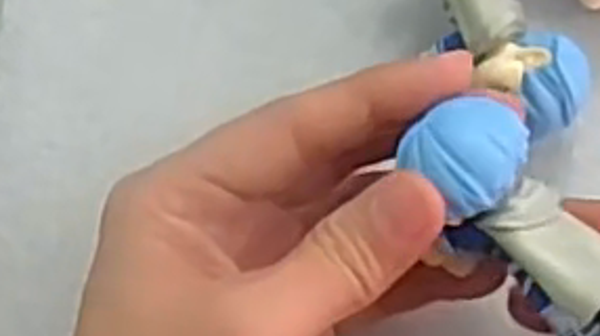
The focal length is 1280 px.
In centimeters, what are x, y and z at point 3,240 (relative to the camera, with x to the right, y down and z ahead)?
(-7.4, 1.8, 32.0)

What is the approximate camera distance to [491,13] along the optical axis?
12.36 inches

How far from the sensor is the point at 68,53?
0.334 metres

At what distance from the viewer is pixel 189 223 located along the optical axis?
273 millimetres

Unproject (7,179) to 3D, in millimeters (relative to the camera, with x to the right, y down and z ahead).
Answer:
(-74, 3, 323)

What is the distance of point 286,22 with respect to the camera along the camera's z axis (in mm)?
342

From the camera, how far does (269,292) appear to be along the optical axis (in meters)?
0.254

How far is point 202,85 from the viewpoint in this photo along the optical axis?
337 mm

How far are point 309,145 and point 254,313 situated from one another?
0.042 metres

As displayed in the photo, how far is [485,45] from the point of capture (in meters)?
0.316

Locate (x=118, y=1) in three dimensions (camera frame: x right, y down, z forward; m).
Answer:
(-0.048, -0.045, 0.340)

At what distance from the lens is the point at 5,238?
0.320 meters

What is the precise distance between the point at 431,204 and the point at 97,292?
73 mm

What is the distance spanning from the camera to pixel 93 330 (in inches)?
10.59
